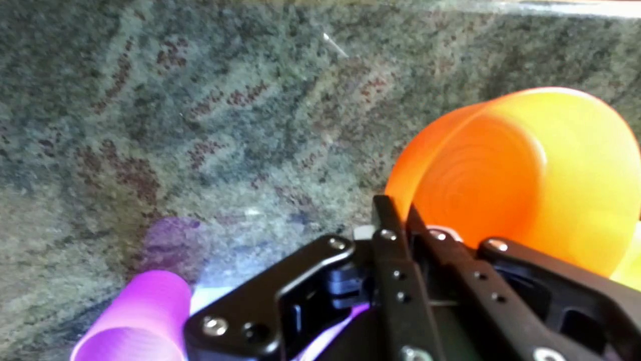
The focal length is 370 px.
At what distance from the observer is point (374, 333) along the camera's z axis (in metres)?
0.085

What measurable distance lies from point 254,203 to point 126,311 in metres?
0.125

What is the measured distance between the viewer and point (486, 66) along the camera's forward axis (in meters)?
0.311

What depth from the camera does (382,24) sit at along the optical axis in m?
0.288

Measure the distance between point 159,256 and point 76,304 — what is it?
0.297 ft

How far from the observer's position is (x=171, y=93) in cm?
28.3

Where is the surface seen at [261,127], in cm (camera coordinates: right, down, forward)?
(-5.1, -4.5, 30.2)

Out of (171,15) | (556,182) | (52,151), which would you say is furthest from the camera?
(52,151)

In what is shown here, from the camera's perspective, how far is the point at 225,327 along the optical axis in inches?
3.32

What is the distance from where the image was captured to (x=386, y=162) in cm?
32.9

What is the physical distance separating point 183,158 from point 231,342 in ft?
0.805

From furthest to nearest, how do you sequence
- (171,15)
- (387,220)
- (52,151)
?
1. (52,151)
2. (171,15)
3. (387,220)

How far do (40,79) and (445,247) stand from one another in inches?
11.89

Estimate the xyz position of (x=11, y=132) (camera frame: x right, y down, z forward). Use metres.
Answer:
(-0.234, -0.037, 0.277)

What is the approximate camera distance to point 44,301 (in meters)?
0.329

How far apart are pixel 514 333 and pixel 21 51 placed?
335mm

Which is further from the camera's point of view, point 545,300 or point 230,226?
point 230,226

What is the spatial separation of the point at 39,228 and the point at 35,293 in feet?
0.216

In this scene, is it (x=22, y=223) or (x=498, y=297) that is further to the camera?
(x=22, y=223)

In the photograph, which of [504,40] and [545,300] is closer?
[545,300]

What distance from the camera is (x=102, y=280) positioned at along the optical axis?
1.082 feet

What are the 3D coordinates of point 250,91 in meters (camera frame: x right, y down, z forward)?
(-0.058, -0.072, 0.291)

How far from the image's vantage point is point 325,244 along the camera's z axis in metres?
0.118
